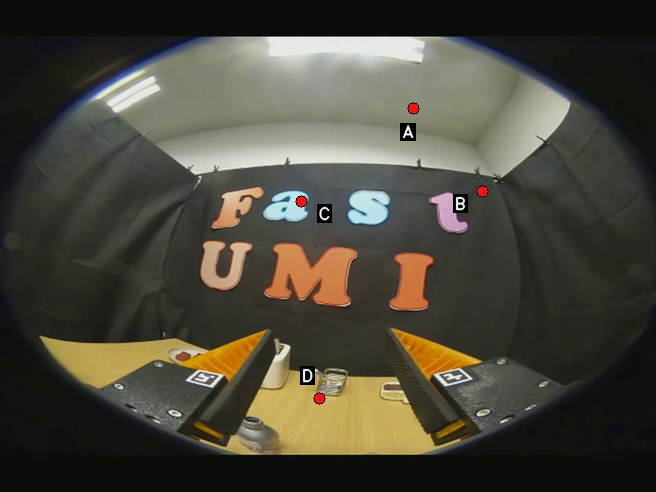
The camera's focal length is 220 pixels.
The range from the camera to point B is 0.946 metres.
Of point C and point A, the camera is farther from point A.
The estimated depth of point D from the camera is 0.536 metres.
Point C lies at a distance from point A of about 1.595 metres.
